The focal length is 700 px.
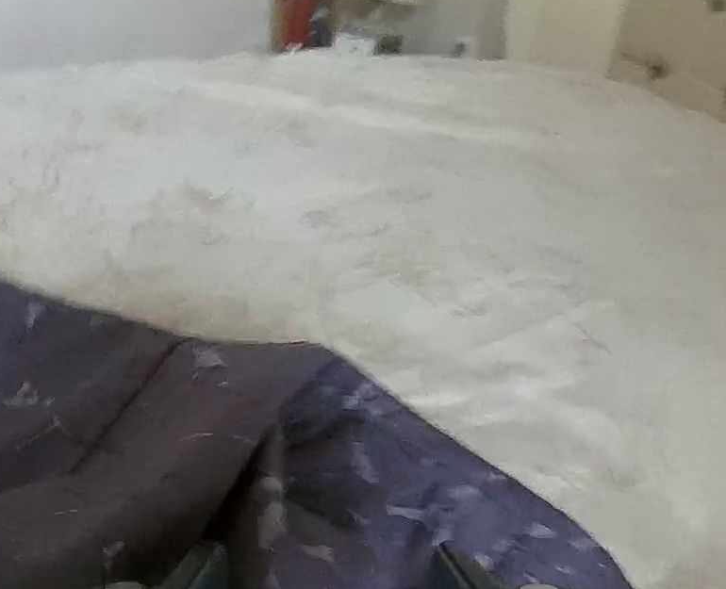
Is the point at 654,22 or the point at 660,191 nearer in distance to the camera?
the point at 660,191

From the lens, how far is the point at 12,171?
0.489 meters

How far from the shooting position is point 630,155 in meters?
0.776

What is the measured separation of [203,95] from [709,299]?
546 mm

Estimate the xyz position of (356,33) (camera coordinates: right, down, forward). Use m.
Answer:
(-0.009, -0.624, 1.597)

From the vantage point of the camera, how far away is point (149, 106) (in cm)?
67.9

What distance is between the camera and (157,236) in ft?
1.379

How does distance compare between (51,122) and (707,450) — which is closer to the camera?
(707,450)

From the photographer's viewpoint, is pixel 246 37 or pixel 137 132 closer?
pixel 137 132

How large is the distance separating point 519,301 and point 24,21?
4.383 feet

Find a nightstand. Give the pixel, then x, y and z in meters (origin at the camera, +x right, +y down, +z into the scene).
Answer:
(367, 5), at (0.016, -0.715, 1.631)

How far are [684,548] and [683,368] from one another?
6.04 inches

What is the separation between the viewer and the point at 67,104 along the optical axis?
66.1 cm

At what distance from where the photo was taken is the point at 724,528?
0.864ft

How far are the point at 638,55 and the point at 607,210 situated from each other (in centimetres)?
76.5

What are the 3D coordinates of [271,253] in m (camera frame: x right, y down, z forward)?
(-0.055, -0.026, 0.424)

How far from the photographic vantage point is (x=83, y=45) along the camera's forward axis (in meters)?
1.413

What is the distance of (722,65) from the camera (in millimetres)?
1070
